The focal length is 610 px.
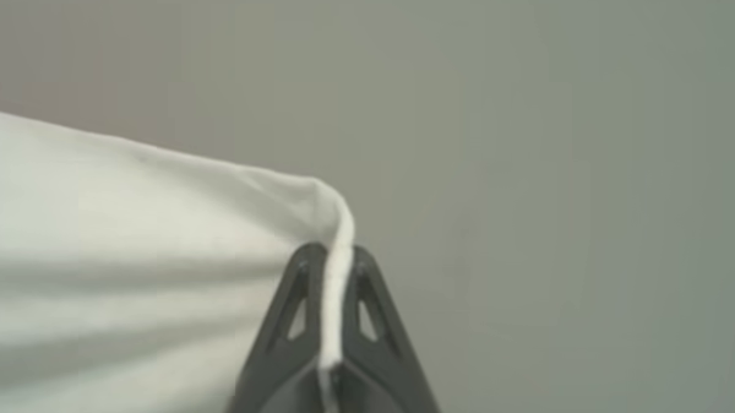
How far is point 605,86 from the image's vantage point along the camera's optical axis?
0.265 m

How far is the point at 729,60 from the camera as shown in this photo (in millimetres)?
271

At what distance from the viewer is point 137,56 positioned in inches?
9.77

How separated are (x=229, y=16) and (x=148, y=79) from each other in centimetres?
4.6

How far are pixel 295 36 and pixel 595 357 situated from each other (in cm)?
23.8

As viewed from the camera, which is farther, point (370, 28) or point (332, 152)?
point (332, 152)

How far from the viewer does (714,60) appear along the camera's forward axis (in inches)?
10.62

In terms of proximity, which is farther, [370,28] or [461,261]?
[461,261]

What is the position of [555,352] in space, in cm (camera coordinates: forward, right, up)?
(33.9, 10.2, -8.0)

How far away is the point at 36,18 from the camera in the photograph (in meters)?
0.238

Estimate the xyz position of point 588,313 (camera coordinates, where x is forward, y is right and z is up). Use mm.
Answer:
(326, 115, -56)

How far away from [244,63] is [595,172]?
0.544 ft

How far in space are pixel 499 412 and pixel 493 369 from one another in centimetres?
3.5

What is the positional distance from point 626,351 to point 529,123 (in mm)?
151

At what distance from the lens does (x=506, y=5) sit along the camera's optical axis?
24.7 cm

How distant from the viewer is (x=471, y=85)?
10.28 inches

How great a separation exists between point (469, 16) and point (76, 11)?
0.161m

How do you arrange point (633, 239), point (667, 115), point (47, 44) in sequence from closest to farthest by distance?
point (47, 44) → point (667, 115) → point (633, 239)

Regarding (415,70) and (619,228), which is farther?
(619,228)

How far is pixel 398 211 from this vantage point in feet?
0.953

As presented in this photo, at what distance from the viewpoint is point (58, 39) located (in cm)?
24.3

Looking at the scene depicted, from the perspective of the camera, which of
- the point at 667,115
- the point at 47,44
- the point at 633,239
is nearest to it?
the point at 47,44

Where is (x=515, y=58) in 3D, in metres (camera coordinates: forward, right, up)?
(0.256, 0.061, 0.062)
